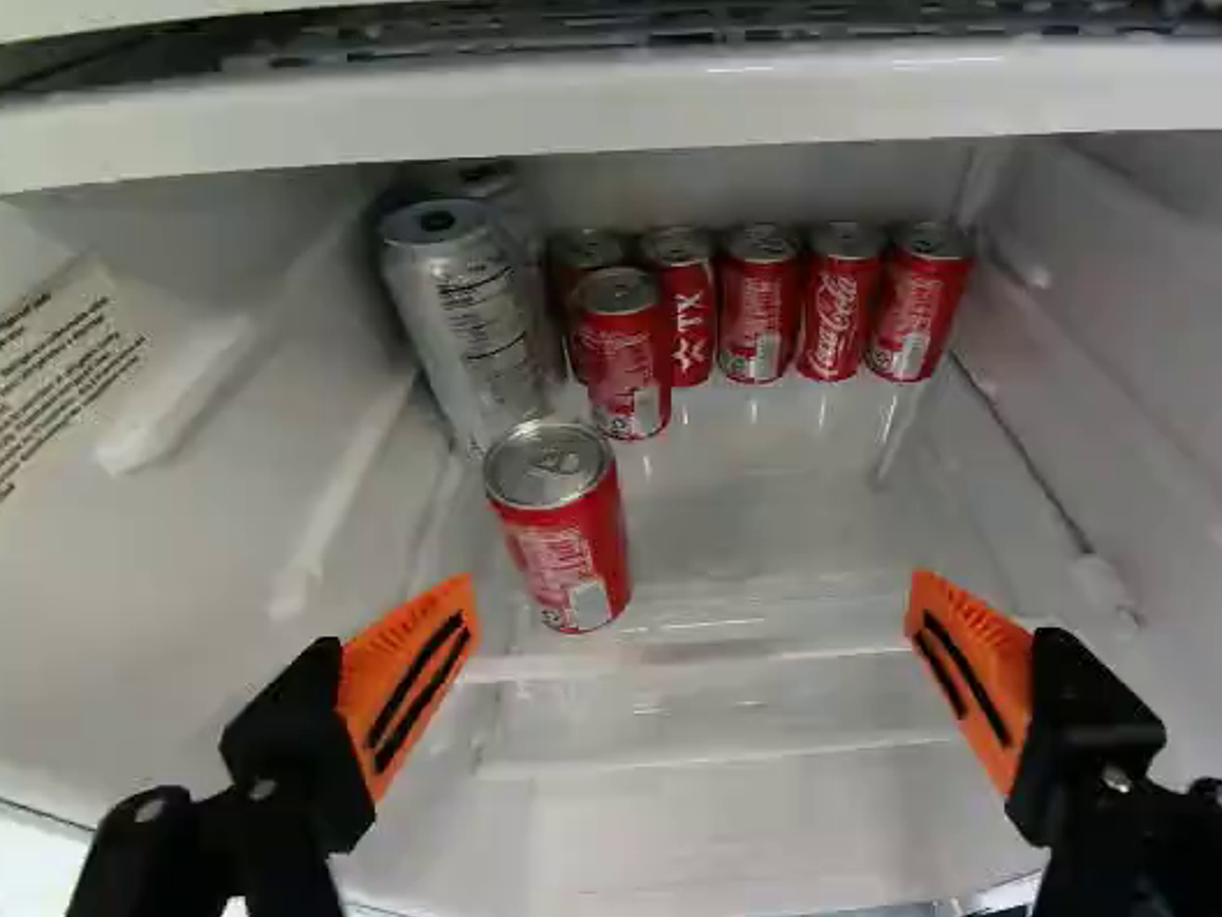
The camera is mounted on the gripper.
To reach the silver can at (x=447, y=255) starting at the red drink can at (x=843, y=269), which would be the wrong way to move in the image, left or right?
right
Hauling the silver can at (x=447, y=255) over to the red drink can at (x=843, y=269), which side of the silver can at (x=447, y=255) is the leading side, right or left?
right
